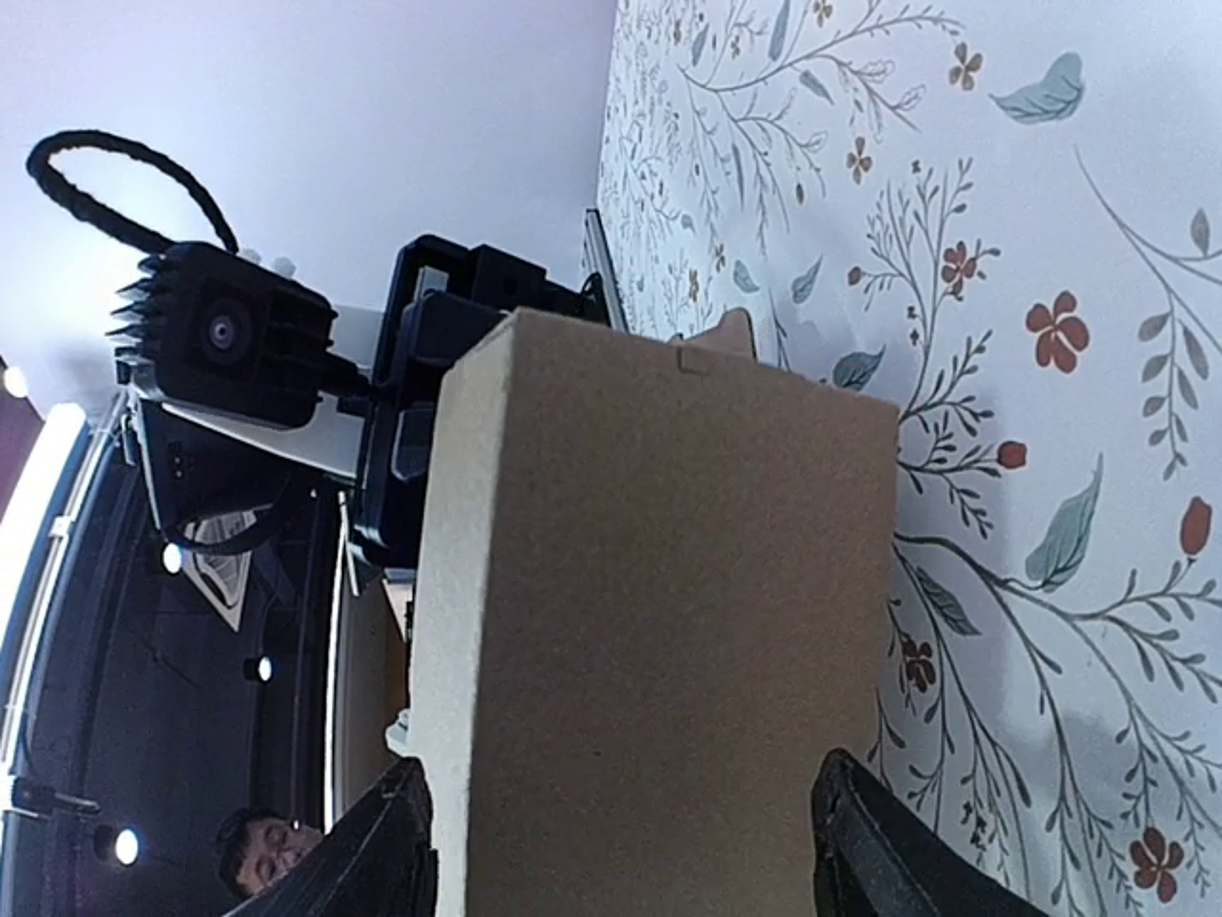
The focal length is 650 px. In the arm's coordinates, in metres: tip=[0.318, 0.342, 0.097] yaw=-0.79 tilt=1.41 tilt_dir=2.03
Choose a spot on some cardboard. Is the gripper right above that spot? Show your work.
Cardboard: at (652, 640)
Going straight down, the gripper lands at: (1053, 690)
Offset right in the image ~ -0.021 m
Offset up in the image ~ 0.018 m
Image right, in the arm's axes = (cos(yaw), sin(yaw)) = (cos(-0.79), sin(-0.79)) = (0.704, -0.710)
Image up, in the arm's axes = (-sin(yaw), cos(yaw)) = (0.710, 0.704)
Move = offset right * image right + offset up * image up = -0.021 * (0.704, -0.710) + 0.018 * (0.710, 0.704) = (-0.002, 0.028) m
Goal = tip + move = (0.318, 0.342) + (-0.002, 0.028) = (0.316, 0.370) m
Length of the move = sqrt((-0.002)**2 + 0.028**2) = 0.028 m
Lined up (within 0.02 m)? 0.028 >= 0.02, so no
